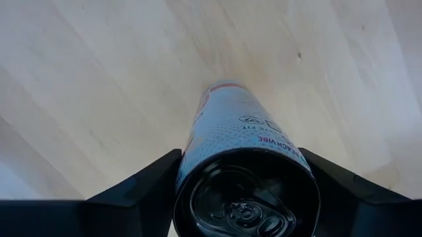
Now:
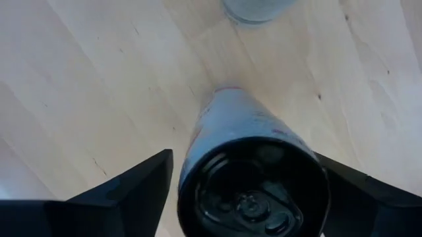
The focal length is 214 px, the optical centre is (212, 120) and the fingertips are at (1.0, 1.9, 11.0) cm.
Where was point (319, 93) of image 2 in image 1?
[299, 51]
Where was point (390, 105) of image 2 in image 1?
[367, 62]
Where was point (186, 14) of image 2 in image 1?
out of view
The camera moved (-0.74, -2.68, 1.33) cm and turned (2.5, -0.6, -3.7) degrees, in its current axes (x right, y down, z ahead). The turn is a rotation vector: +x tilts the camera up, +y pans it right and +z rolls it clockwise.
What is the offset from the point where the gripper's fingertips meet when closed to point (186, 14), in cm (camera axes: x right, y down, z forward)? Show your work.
Match in image 1: out of view, so can't triangulate
Estimated depth ≈ 19.4 cm
Right of the camera ≈ -2.4 cm
Down from the camera ≈ -9.8 cm
From the fingertips = (right, down, depth) - fingertips = (-2.4, -9.8, 19.4) - (1.0, 1.9, 11.0) = (-3.4, -11.7, 8.4) cm
Between the fingers? no
